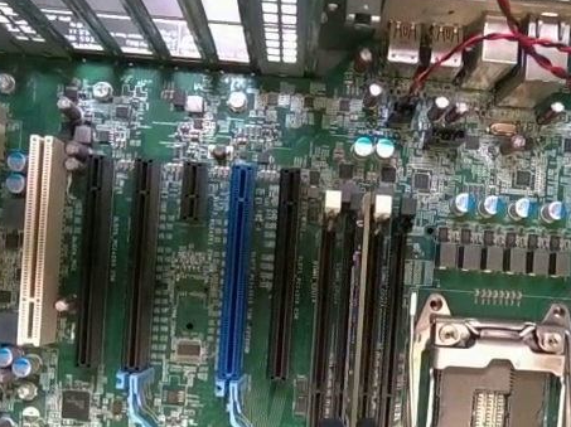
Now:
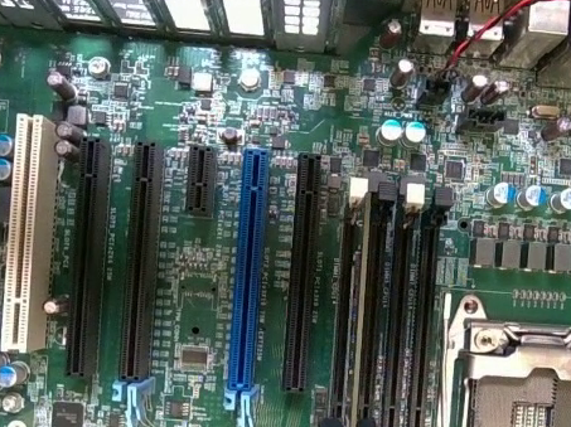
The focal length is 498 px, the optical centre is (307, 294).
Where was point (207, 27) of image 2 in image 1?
[198, 55]
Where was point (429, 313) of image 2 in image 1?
[398, 309]
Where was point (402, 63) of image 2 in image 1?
[372, 87]
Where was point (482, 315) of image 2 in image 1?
[446, 312]
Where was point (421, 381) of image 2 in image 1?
[391, 370]
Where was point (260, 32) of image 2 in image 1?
[245, 59]
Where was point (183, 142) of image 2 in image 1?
[178, 158]
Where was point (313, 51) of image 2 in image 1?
[293, 75]
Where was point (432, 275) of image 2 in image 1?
[401, 276]
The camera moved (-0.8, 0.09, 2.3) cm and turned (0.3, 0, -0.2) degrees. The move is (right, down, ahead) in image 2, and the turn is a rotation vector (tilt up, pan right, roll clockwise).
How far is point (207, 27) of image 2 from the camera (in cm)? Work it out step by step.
Match in image 1: (198, 55)
Lens distortion: small
With the camera's turn undone = (198, 55) rotated by (-0.3, 0, 0.2) degrees = (199, 58)
Shift in y = 58 - 27 = 31 px
Pixels from centre = 58 - 294 = -236 px
Depth = (focal length * move down - pixels from centre * move ahead) / shift = (498 * 0.09 - (-236) * 2.3) / 31 = (44.82 - (-542.8)) / 31 = 587.62 / 31 = 19.0 cm
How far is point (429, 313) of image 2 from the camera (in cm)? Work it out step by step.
Match in image 1: (398, 309)
Lens distortion: small
With the camera's turn undone = (398, 309) rotated by (-0.3, 0, 0.2) degrees = (398, 312)
Shift in x = 398 - 429 = -31 px
Pixels from centre = 398 - 307 = 91 px
Depth = (focal length * move right - pixels from centre * move ahead) / shift = (498 * (-0.8) - 91 * 2.3) / (-31) = (-398.4 - 209.3) / (-31) = -607.7 / (-31) = 19.6 cm
